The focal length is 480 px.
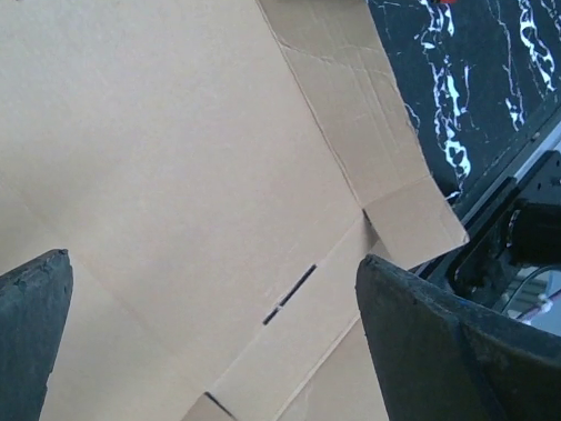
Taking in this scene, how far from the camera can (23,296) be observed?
10.6 cm

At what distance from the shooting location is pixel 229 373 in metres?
0.336

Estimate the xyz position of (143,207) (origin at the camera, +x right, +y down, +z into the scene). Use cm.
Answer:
(-8.4, -0.2, 28.7)

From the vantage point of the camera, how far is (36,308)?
0.113m

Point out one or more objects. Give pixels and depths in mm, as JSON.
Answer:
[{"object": "cardboard", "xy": [124, 153], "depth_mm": 276}]

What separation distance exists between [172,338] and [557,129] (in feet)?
1.540

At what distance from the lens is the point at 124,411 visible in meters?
0.292

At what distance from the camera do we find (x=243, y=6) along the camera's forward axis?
313mm

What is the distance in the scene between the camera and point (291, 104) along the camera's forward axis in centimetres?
34.4

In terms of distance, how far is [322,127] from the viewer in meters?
0.361

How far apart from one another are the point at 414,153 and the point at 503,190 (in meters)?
0.177

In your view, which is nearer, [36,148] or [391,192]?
[36,148]

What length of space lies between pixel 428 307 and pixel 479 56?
16.55 inches

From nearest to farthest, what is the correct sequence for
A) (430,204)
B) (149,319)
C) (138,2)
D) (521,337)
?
(521,337)
(138,2)
(149,319)
(430,204)

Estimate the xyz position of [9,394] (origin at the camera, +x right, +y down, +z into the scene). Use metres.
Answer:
(-0.059, 0.041, 0.099)

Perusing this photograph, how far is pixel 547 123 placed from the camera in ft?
1.766

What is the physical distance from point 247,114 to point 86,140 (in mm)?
110

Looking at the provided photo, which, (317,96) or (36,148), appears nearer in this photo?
(36,148)
